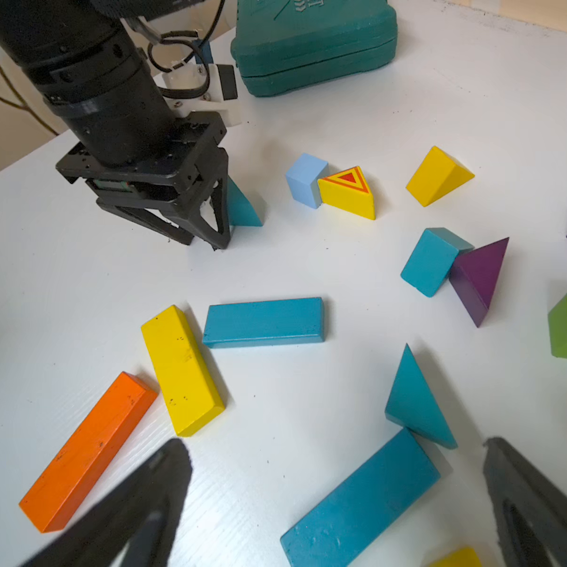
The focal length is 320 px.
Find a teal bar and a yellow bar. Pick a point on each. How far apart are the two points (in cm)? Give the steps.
Teal bar: at (263, 321), depth ~ 23.7 cm
Yellow bar: at (181, 370), depth ~ 22.9 cm
Offset across the image ~ 6.6 cm
Depth offset = 23.7 - 22.9 = 0.8 cm
Distance = sqrt(offset across the image**2 + depth offset**2) = sqrt(6.6**2 + 0.8**2) = 6.6 cm
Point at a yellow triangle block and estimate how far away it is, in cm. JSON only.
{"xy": [348, 193], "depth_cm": 27.5}
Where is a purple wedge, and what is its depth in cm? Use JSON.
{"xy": [478, 277], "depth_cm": 21.1}
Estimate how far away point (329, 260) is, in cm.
27.0
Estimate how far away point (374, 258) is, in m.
0.264
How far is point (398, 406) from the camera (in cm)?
18.3
